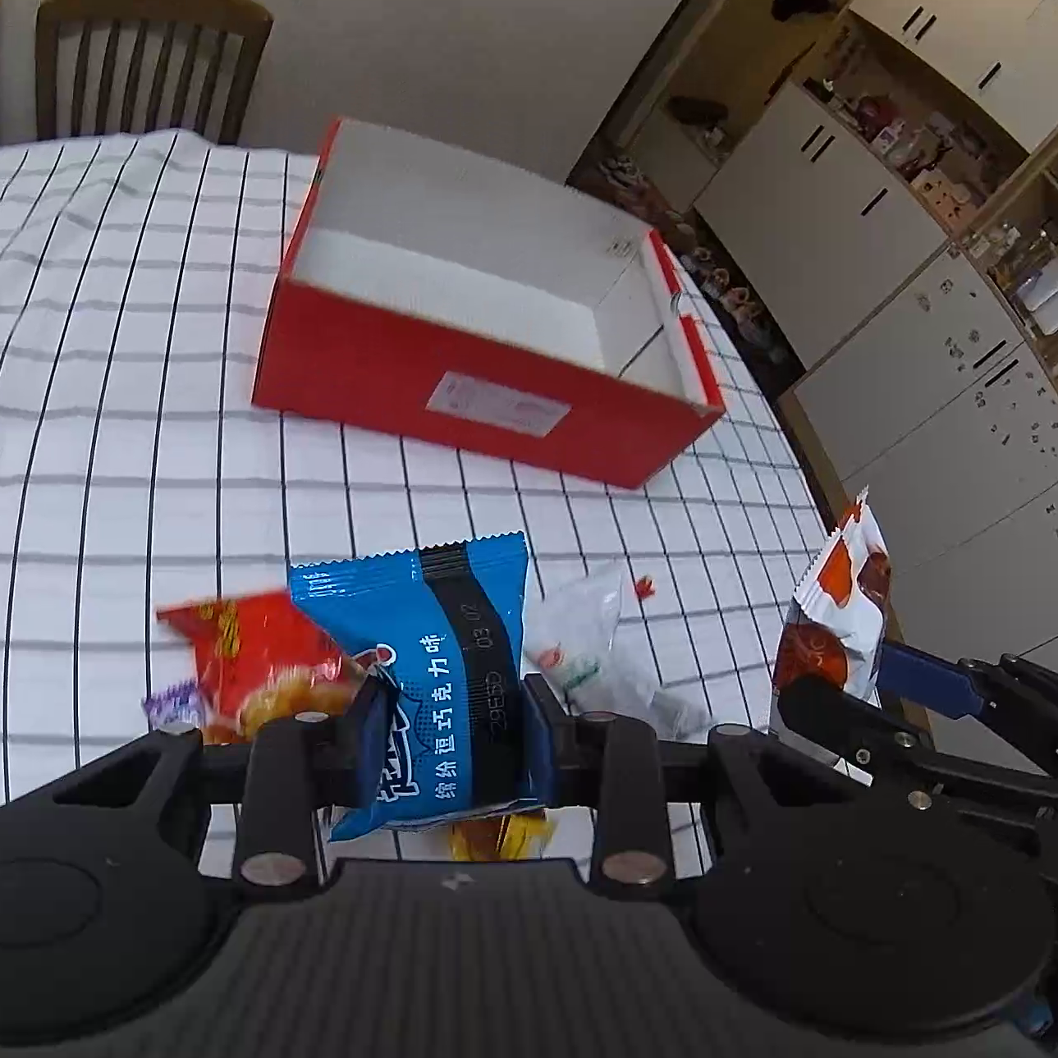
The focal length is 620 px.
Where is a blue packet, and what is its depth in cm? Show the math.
Pixel: (436, 615)
Endpoints: (405, 552), (449, 817)
Apparent size = sqrt((449 - 405)^2 + (817 - 552)^2) = 269 px
Actual size: about 6.6 cm
Depth = focal length * actual size / apparent size = 620 * 6.6 / 269 = 15.2 cm
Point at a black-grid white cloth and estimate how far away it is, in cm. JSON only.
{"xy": [39, 451], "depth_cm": 28.9}
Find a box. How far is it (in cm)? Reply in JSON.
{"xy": [459, 299], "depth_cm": 46.7}
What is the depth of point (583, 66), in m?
0.982
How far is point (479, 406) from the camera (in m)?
0.353
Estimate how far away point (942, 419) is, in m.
1.444
